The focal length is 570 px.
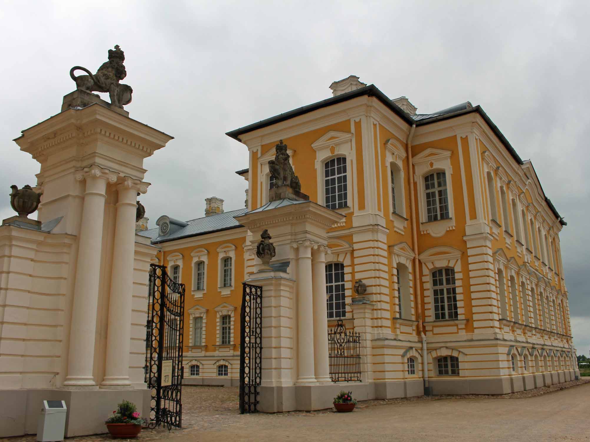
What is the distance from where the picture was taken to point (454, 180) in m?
23.1

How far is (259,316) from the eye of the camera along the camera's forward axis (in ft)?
44.2

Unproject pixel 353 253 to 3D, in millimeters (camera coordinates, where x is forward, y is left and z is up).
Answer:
(20943, -2176, -1205)

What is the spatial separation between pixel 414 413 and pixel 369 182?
31.3 ft

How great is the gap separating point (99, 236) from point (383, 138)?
49.1 feet

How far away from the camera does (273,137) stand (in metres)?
24.8

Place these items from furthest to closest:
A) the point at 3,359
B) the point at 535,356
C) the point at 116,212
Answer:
the point at 535,356 > the point at 116,212 > the point at 3,359

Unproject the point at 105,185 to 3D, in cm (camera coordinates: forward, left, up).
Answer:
(999, 335, 63)

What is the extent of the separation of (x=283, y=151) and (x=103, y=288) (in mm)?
6497

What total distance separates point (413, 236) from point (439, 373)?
549 centimetres

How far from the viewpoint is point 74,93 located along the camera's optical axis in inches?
409

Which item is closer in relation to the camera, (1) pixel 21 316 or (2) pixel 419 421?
(1) pixel 21 316

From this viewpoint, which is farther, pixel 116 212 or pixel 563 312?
pixel 563 312

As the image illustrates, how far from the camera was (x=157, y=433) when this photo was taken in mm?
9611

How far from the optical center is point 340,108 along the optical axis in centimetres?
2240

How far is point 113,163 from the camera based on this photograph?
10.2m

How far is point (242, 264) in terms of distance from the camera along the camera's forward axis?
3215 cm

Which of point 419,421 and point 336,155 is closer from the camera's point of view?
point 419,421

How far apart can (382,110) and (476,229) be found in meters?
5.94

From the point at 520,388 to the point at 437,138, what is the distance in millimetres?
10630

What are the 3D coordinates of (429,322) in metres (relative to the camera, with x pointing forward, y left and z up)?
(22.23, -5.27, -4.00)

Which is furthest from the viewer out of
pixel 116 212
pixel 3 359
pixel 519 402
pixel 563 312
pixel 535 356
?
pixel 563 312

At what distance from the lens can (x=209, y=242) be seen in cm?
3402
